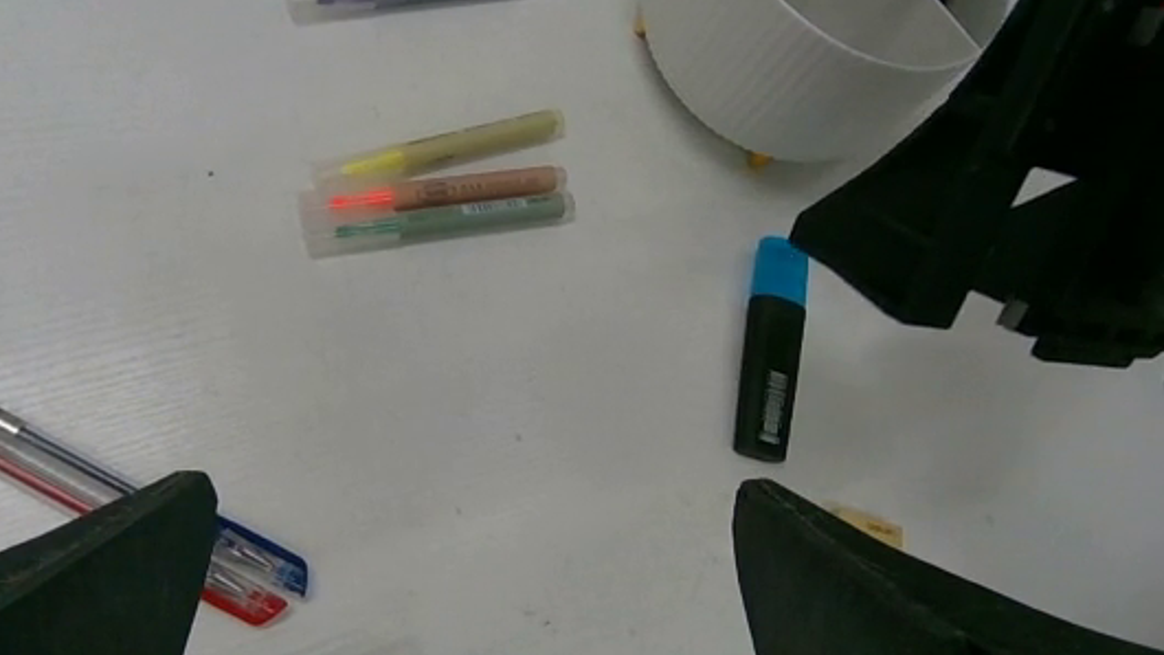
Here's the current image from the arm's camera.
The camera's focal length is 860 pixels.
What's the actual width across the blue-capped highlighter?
0.025 m
